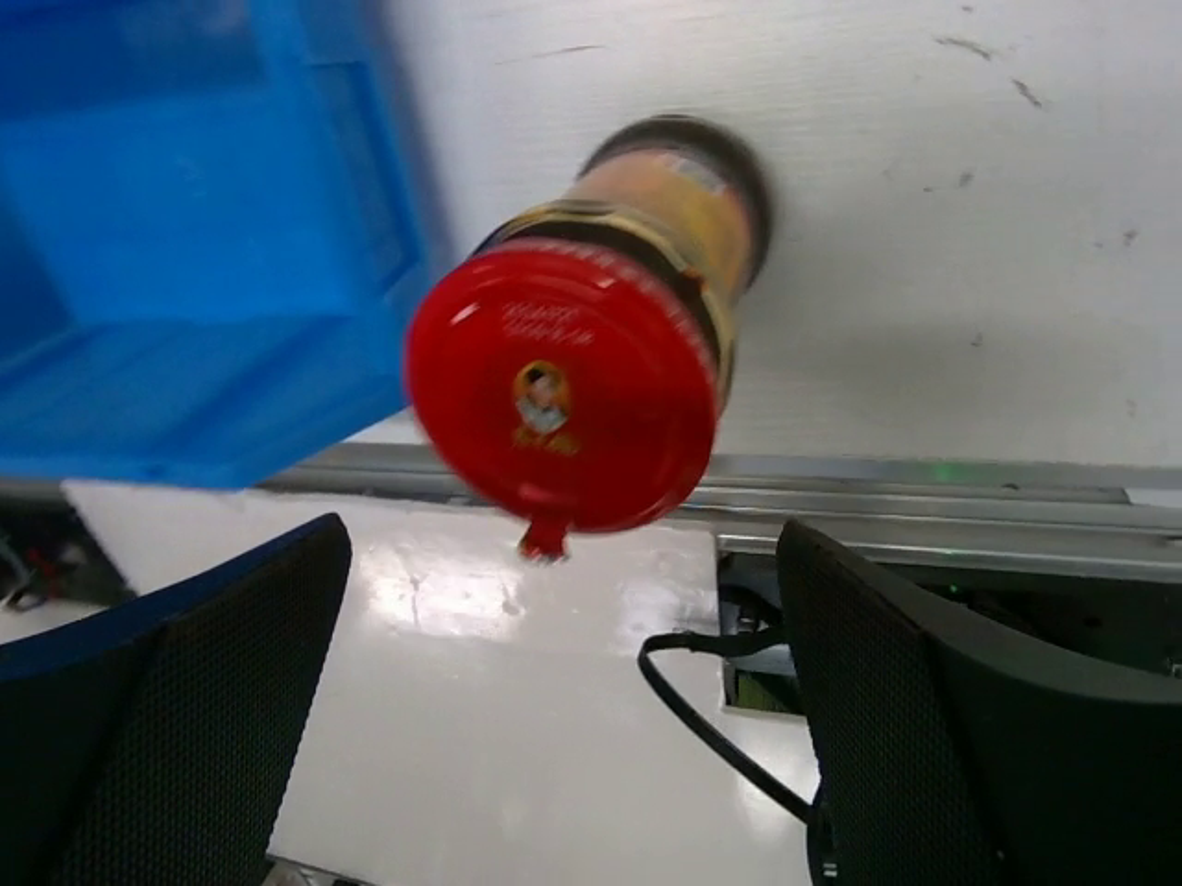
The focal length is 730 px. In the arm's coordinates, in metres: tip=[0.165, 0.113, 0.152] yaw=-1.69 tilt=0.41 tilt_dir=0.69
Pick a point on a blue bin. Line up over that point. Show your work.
Blue bin: at (218, 244)
Going straight down, the gripper lands at: (568, 520)
Gap right in the image ≈ -0.206 m
Gap up in the image ≈ -0.006 m, ignoring height (the point only appears above the landing spot because of the viewpoint)
Image right, in the arm's axes = (cos(yaw), sin(yaw)) = (cos(-1.69), sin(-1.69)) = (-0.119, -0.993)
Image up, in the arm's axes = (-sin(yaw), cos(yaw)) = (0.993, -0.119)
Move = gap right × image right + gap up × image up = -0.206 × (-0.119, -0.993) + (-0.006) × (0.993, -0.119) = (0.019, 0.205) m
Target = tip + move = (0.165, 0.113) + (0.019, 0.205) = (0.184, 0.318) m
Distance to move = √(0.019² + 0.205²) = 0.206 m
Lined up before the move (within 0.02 m)? 0.206 ≥ 0.02, so no
